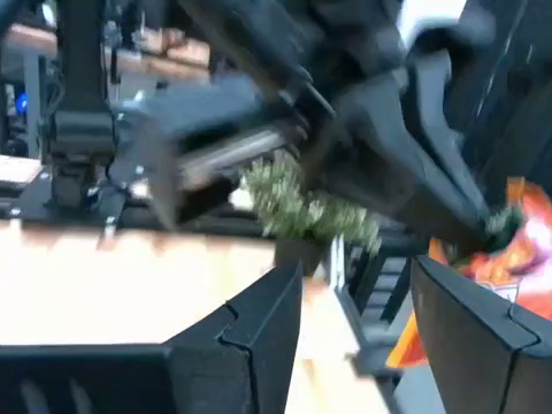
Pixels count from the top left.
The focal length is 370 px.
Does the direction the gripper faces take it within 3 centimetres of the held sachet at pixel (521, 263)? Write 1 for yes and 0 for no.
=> 0
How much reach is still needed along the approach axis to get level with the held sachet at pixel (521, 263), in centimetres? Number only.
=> 1.4
